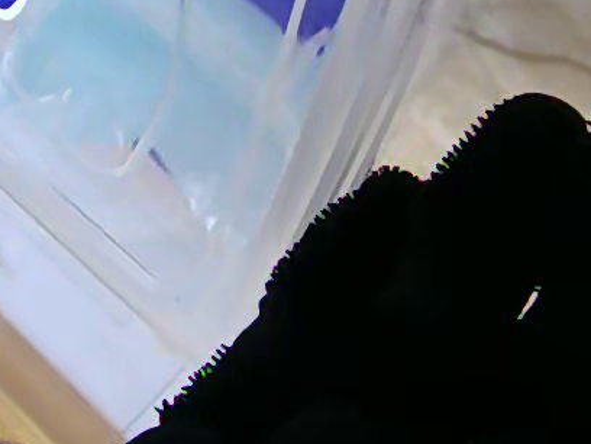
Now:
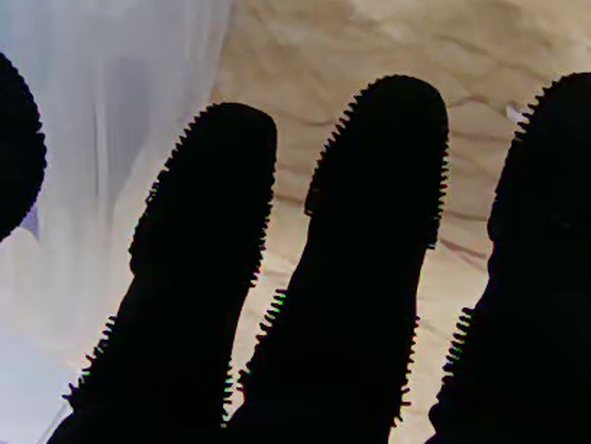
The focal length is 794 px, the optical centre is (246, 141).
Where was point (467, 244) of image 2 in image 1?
hidden
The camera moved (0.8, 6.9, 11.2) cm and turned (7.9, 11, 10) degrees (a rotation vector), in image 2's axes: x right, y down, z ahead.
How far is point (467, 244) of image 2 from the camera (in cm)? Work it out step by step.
Match in image 1: hidden, so can't triangulate
Depth ≈ 20.2 cm
